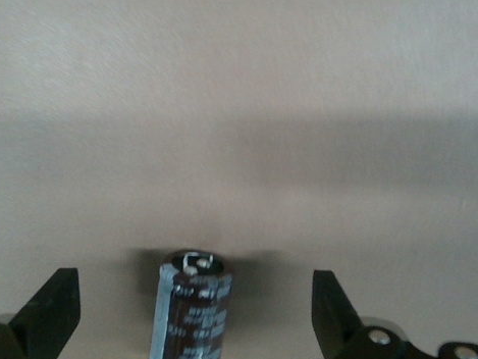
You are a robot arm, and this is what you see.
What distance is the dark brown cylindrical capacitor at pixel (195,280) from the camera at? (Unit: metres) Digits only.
0.147
